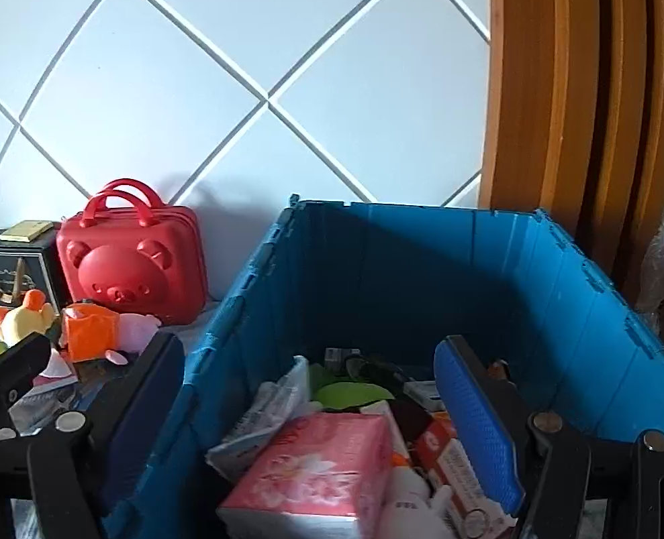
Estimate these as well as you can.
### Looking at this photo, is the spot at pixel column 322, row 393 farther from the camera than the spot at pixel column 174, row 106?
no

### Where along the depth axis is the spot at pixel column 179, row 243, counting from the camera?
704 mm

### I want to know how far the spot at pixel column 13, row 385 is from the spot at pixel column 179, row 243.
610 mm

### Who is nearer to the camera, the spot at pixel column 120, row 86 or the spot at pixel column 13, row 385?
the spot at pixel column 13, row 385

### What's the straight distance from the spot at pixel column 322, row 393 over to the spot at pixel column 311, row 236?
242 mm

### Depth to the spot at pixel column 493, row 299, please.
649 mm

